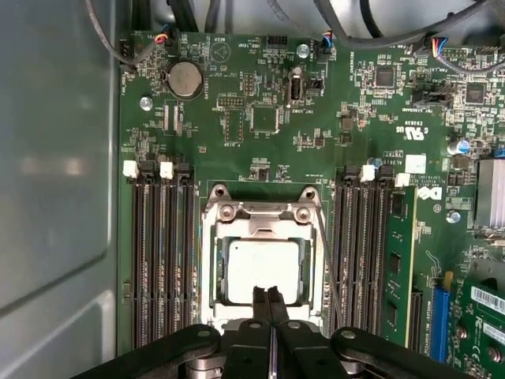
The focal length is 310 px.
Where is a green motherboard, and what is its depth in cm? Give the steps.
Pixel: (249, 132)
Opposite edges: (119, 197), (492, 211)
Apparent size = √((492 - 119)² + (211 - 197)²) = 373 px
Real size ≈ 23.0 cm
Distance = focal length · real size / apparent size = 310 · 23.0 / 373 = 19.1 cm
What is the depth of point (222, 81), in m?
0.193
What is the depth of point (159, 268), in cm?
19.5
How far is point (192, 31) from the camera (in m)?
0.201
